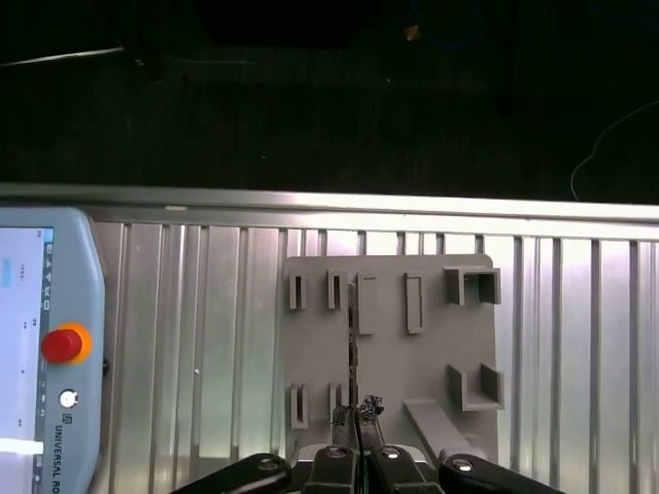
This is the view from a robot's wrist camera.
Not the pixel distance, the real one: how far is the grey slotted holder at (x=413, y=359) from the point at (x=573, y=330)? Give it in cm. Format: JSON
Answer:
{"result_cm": 16.5}
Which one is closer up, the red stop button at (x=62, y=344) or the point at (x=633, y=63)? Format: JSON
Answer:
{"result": "red stop button at (x=62, y=344)"}
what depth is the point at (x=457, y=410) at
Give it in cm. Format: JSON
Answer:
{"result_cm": 39.7}
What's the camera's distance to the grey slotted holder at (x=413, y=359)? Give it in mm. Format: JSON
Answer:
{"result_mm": 398}
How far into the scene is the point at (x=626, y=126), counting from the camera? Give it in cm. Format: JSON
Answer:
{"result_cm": 123.8}
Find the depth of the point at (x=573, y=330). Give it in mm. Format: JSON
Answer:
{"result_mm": 407}
